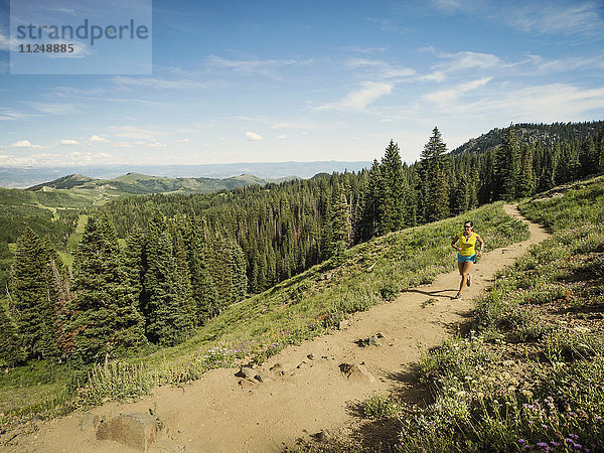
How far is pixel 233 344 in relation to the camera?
11.5 m

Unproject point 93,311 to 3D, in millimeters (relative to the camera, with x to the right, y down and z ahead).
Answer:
(-17646, 7186, 22344)

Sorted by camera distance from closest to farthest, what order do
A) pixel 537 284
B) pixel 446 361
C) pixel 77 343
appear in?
pixel 446 361 → pixel 537 284 → pixel 77 343

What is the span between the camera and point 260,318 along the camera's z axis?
20484mm

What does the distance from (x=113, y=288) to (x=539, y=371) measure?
27516mm

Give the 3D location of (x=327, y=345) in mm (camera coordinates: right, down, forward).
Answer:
(905, 4207, 9328)

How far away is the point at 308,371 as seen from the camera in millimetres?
7840

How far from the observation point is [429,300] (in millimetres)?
10430

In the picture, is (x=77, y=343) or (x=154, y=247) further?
(x=154, y=247)

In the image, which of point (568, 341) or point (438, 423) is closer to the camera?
point (438, 423)

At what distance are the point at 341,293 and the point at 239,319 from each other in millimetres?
14852

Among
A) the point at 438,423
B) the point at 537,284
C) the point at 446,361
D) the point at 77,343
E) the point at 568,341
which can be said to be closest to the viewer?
the point at 438,423

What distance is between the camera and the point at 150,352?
31484 mm

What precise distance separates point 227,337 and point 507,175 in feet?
205

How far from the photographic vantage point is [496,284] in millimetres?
9992

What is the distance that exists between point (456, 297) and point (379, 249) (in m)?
14.6

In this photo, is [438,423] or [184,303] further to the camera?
[184,303]

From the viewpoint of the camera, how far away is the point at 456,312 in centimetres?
920

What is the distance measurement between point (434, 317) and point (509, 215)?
17882mm

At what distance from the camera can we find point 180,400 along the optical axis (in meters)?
7.15

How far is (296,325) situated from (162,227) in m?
37.2

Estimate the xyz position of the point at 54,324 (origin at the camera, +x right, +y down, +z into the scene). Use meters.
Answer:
(-36.82, 14.62, 39.41)

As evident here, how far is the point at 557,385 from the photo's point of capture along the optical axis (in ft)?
13.6
